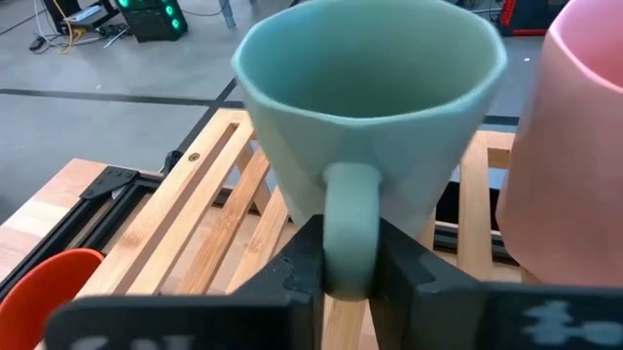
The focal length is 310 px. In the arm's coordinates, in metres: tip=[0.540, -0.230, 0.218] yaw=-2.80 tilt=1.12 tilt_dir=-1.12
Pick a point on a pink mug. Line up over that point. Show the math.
Pink mug: at (574, 155)
Where the gripper would land: (341, 228)
Error right in the image ≈ 0.069 m
Error up in the image ≈ 0.004 m
Image right, in the arm's axes = (cos(yaw), sin(yaw)) = (cos(-2.80), sin(-2.80)) = (-0.942, -0.335)
Image up, in the arm's axes = (-sin(yaw), cos(yaw)) = (0.335, -0.942)
Move = error right * image right + error up * image up = 0.069 * (-0.942, -0.335) + 0.004 * (0.335, -0.942) = (-0.064, -0.027) m
Goal = tip + move = (0.540, -0.230) + (-0.064, -0.027) = (0.476, -0.257) m
Distance to move = sqrt((-0.064)^2 + (-0.027)^2) = 0.069 m
Already lined up (within 0.02 m)? 0.069 >= 0.02, so no
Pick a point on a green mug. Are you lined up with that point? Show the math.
Green mug: at (365, 107)
Where the gripper would land: (341, 228)
Error right in the image ≈ 0.016 m
Error up in the image ≈ 0.062 m
Image right, in the arm's axes = (cos(yaw), sin(yaw)) = (cos(-2.80), sin(-2.80)) = (-0.942, -0.335)
Image up, in the arm's axes = (-sin(yaw), cos(yaw)) = (0.335, -0.942)
Move = error right * image right + error up * image up = 0.016 * (-0.942, -0.335) + 0.062 * (0.335, -0.942) = (0.006, -0.064) m
Goal = tip + move = (0.540, -0.230) + (0.006, -0.064) = (0.546, -0.294) m
Distance to move = sqrt(0.006^2 + (-0.064)^2) = 0.064 m
Lined up (within 0.02 m)? 0.064 >= 0.02, so no
